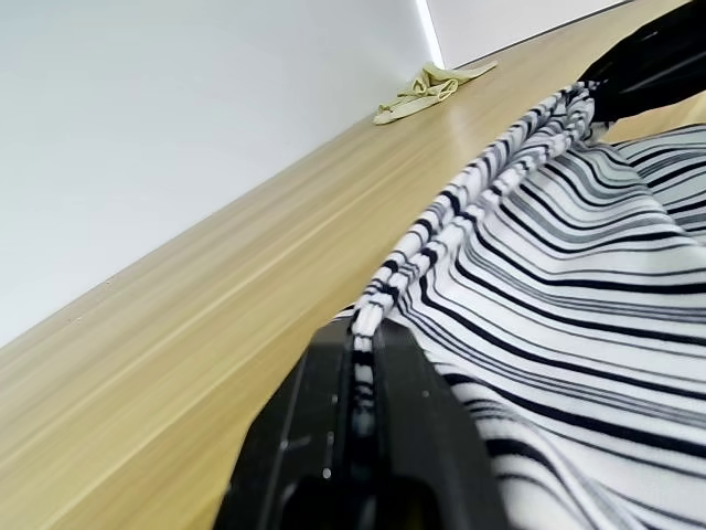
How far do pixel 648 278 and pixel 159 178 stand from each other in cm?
65.2

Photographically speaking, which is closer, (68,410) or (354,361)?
(354,361)

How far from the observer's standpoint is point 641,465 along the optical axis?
0.275 ft

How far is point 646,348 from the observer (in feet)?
0.35

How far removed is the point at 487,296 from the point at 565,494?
7.2 cm

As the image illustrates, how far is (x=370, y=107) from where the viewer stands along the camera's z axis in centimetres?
78.8

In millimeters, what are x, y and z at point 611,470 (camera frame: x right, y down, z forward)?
(64, 46, 83)

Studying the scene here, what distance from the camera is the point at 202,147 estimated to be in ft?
1.96

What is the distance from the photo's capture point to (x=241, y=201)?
606 mm

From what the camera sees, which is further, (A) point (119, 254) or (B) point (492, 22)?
(B) point (492, 22)

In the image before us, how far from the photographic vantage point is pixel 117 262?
0.55 meters

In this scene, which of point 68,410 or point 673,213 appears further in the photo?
point 68,410

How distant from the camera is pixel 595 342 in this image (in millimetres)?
113

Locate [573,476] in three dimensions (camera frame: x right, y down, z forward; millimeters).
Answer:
(46, 41, 72)

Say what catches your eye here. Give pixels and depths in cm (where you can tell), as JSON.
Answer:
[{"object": "white wall", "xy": [166, 120], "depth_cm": 56.1}, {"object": "small pale yellow-green cloth", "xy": [425, 88]}]

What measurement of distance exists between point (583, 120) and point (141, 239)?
2.033 feet

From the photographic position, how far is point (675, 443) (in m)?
0.08

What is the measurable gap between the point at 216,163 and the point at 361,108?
365 millimetres
